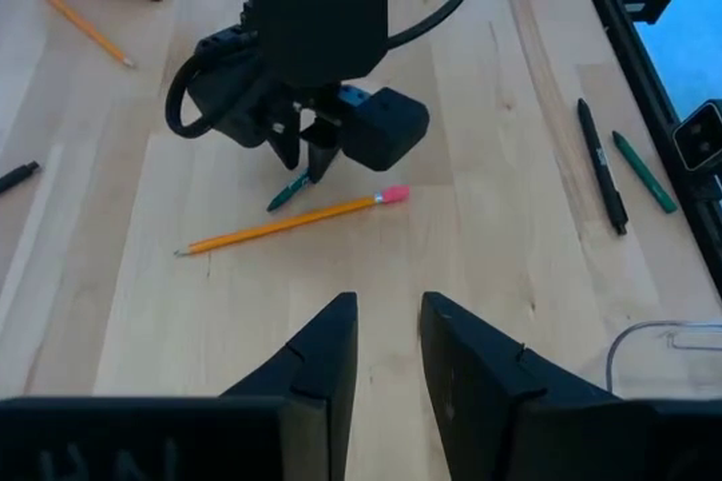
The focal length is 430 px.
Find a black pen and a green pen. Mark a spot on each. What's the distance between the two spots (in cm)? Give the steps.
Black pen: pixel (617, 213), depth ≈ 35.6 cm
Green pen: pixel (622, 144), depth ≈ 38.8 cm
Gap in the image plane ≈ 6.9 cm
Depth gap = 38.8 − 35.6 = 3.2 cm
Total distance = √(gap in the image plane² + depth gap²) = √(6.9² + 3.2²) = 7.6 cm
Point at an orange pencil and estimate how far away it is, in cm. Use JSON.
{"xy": [396, 193], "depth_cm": 37.1}
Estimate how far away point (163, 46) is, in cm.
47.5
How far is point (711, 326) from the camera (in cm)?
30.5
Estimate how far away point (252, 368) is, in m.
0.32
